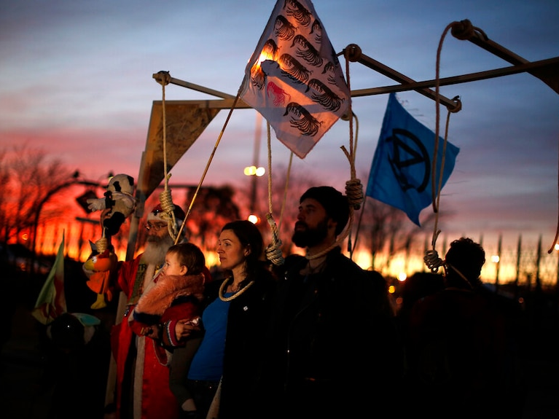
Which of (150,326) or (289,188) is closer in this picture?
(150,326)

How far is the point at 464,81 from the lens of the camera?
430 centimetres

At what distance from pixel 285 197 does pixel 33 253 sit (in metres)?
17.0

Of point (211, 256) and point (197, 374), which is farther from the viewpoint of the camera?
point (211, 256)

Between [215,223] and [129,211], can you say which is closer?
[129,211]

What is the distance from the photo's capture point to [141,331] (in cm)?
457

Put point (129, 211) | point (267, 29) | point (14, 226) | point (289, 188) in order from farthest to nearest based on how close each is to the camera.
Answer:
point (289, 188), point (14, 226), point (129, 211), point (267, 29)

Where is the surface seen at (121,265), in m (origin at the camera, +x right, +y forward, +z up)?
(-1.30, 5.66, -0.46)

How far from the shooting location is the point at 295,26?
4.15 m

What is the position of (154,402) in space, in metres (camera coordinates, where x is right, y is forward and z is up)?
(-0.86, 4.72, -1.33)

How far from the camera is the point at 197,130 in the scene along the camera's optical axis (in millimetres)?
5883

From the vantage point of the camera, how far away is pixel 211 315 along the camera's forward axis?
4.48m

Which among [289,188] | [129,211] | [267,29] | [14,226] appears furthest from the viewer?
[289,188]

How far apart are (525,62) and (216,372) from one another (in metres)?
2.66

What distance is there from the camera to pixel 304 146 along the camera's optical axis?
406cm

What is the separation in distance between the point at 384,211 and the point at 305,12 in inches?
962

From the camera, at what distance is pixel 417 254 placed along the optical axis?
57.8 ft

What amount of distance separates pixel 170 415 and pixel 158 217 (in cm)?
153

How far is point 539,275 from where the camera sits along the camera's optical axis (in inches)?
585

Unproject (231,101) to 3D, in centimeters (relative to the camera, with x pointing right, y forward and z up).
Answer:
(-40, 578, 91)

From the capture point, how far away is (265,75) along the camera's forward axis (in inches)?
161

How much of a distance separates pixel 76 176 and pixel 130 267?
17.9 meters

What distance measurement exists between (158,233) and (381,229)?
74.2ft
